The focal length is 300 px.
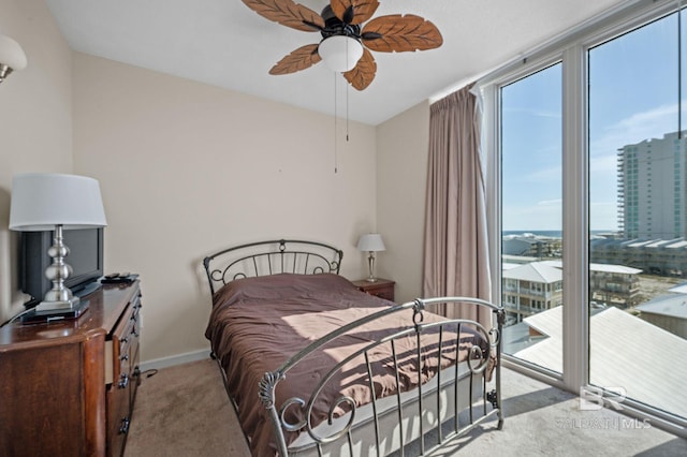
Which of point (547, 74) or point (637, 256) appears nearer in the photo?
point (637, 256)

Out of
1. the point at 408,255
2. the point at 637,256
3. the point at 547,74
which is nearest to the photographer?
the point at 637,256

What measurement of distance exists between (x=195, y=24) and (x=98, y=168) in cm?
149

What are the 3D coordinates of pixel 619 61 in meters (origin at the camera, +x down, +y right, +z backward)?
(-1.19, 1.97, -2.11)

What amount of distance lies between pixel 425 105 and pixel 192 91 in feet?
8.05

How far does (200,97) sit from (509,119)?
9.89ft

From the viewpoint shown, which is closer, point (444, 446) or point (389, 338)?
point (389, 338)

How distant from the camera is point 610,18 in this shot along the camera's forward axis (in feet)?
6.70

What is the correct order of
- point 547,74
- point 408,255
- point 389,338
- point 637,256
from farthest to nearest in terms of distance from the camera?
point 408,255
point 547,74
point 637,256
point 389,338

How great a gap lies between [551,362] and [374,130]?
10.7 ft

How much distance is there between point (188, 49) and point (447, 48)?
2106 millimetres

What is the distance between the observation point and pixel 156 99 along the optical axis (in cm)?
279

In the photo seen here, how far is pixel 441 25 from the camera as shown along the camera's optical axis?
2.10 meters

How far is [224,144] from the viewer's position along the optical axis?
10.2ft

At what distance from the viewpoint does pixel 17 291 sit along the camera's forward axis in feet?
5.25

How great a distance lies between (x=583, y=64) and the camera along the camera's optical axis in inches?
87.7

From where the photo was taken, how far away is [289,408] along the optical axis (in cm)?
122

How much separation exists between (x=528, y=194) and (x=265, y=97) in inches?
112

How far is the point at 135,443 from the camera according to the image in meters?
1.81

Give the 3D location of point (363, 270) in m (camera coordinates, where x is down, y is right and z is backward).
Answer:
(0.58, 0.27, -4.05)

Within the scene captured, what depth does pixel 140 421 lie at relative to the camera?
2.02 m

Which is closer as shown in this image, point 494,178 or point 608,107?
point 608,107

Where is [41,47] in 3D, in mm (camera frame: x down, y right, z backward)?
(-1171, -1957, -1925)
